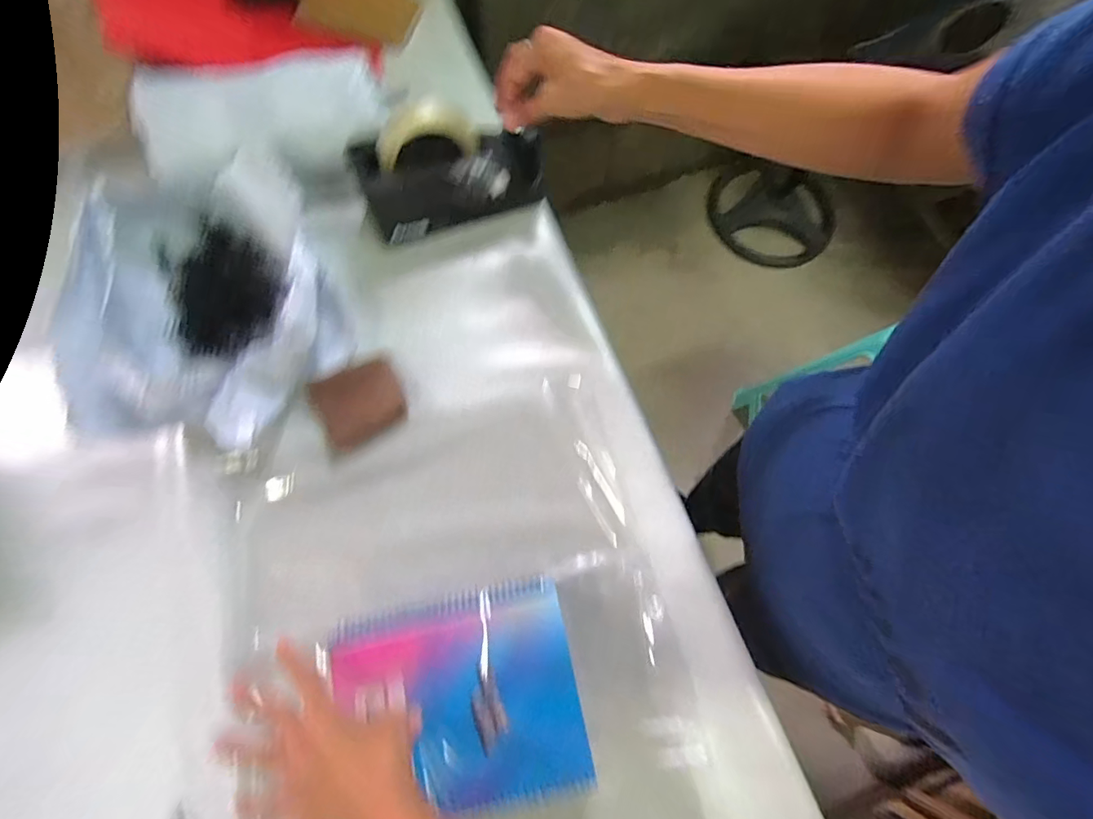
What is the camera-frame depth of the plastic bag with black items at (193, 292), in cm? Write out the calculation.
Edges: (50, 330), (351, 330)
Actual size across the line of sight: about 31.3 cm
Apparent size = 351 - 50 = 301 px
Focal length: about 470 px
Distance = focal length * actual size / apparent size = 470 * 31.3 / 301 = 48.9 cm
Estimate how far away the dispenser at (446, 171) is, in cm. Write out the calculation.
Edges: (360, 189), (539, 134)
Actual size across the line of sight: about 20.8 cm
Apparent size = sqrt((539 - 360)^2 + (189 - 134)^2) = 187 px
Distance = focal length * actual size / apparent size = 470 * 20.8 / 187 = 52.3 cm
